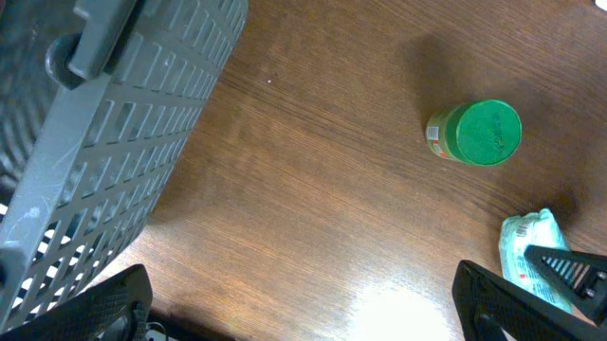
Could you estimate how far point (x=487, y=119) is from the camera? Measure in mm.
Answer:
302
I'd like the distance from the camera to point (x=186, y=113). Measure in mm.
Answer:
311
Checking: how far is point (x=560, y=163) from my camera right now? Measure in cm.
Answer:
38.7
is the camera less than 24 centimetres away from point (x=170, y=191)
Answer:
no
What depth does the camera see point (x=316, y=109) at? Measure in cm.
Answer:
38.6
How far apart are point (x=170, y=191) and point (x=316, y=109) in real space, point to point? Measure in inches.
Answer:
8.6
